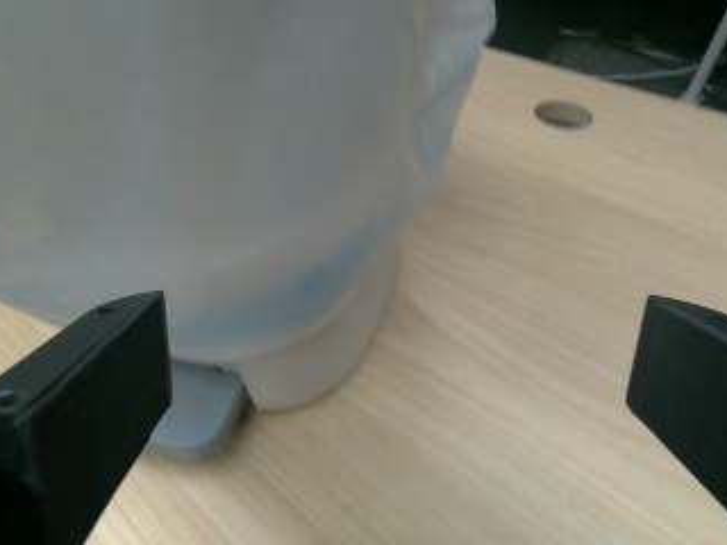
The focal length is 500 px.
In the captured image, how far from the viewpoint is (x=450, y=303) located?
289mm

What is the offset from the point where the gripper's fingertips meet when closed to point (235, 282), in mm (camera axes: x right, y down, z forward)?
(-49, -3, 52)

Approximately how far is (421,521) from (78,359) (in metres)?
0.188

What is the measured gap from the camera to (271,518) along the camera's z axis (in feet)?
0.706

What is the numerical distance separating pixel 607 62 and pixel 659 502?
2521 mm

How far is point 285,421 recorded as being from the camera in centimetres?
24.5

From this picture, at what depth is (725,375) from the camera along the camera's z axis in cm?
7.3

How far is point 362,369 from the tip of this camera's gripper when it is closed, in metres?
0.157

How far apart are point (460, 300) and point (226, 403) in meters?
0.145

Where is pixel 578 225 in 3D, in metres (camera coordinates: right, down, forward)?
(0.143, -0.031, 0.333)

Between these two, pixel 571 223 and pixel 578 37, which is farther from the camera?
pixel 578 37

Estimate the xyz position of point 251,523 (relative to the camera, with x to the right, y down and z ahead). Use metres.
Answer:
(-0.049, 0.110, 0.214)

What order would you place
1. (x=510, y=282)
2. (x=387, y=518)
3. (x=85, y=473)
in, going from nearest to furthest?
(x=85, y=473) → (x=387, y=518) → (x=510, y=282)

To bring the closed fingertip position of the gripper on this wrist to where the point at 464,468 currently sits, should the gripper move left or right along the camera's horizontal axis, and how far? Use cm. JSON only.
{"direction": "right", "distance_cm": 4.1}

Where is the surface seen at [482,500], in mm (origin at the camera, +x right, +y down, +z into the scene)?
(52, 100, 218)

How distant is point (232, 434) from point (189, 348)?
3.04 inches

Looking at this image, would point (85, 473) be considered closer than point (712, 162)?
Yes

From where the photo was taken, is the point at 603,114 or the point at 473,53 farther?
the point at 603,114

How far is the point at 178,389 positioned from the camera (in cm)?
21.9

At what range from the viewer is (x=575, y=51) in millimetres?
2355

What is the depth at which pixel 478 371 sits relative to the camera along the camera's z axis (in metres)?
0.260

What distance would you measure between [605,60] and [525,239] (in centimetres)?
240.6

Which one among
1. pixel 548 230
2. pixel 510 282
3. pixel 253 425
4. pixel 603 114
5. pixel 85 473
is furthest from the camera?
pixel 603 114

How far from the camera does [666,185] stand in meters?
0.364

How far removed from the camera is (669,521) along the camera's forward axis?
0.210 metres

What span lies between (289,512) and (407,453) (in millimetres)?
60

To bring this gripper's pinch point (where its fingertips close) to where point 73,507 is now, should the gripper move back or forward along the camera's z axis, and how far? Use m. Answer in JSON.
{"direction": "back", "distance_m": 0.050}
